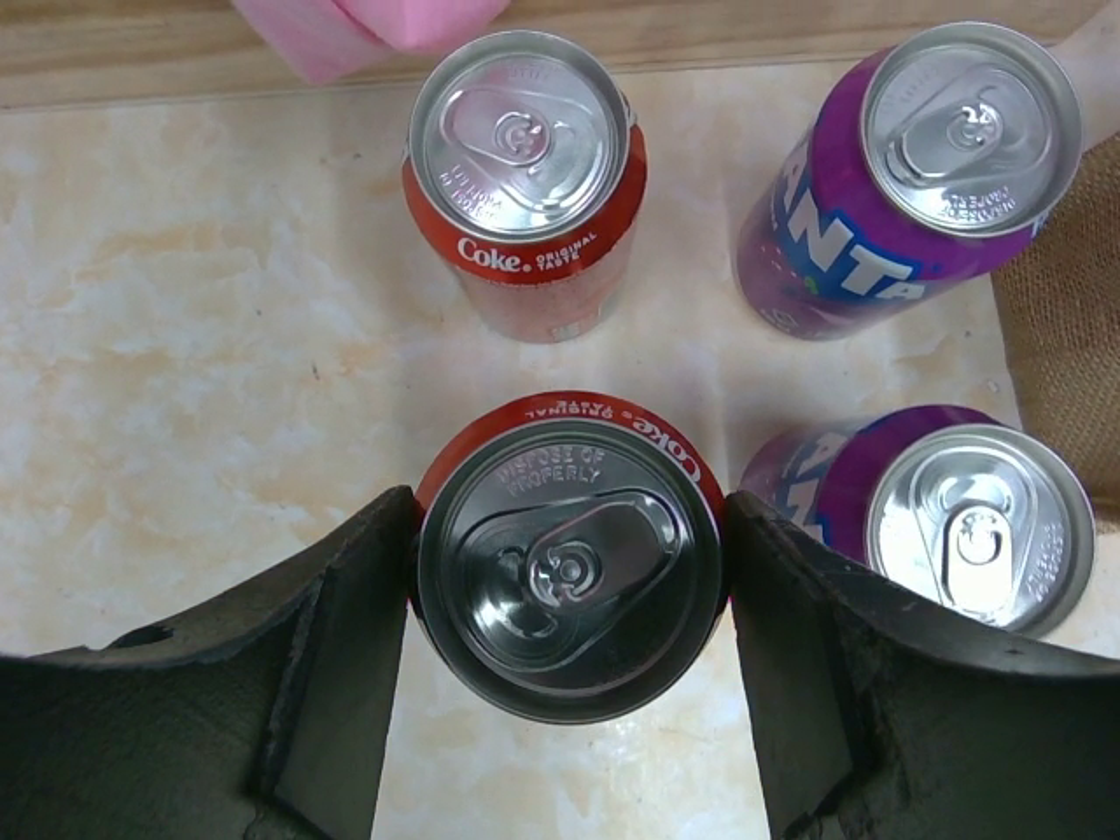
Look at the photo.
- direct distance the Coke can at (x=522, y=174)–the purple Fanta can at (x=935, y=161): 0.100 m.
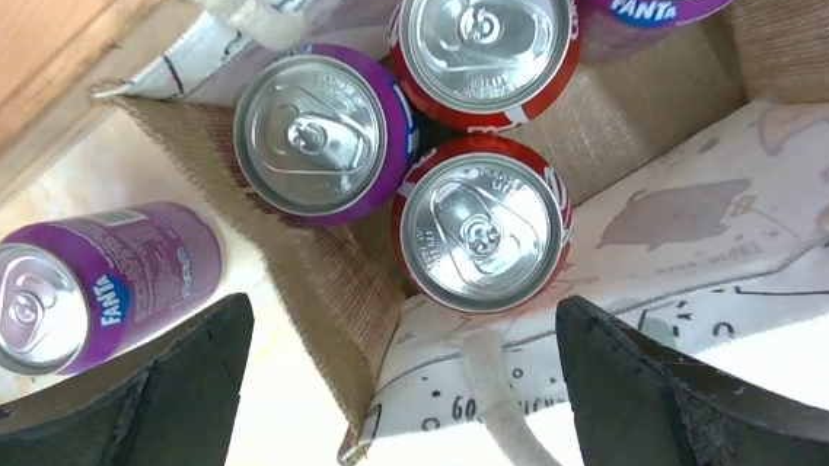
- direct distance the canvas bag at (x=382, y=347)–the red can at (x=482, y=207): 0.069 m.
